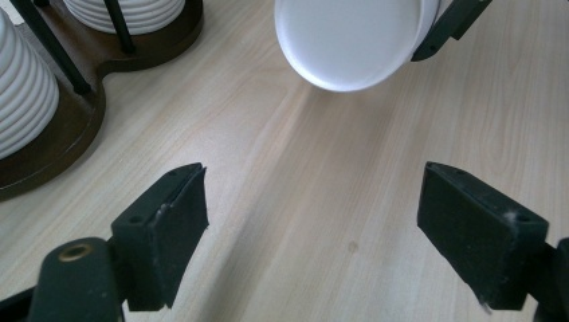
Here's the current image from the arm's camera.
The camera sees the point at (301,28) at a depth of 0.115 metres.
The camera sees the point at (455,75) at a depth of 0.248 metres.
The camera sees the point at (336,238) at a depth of 0.165 metres.
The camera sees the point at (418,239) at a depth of 0.174 metres.
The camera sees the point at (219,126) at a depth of 0.182 metres.
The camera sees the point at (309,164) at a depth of 0.183 metres.
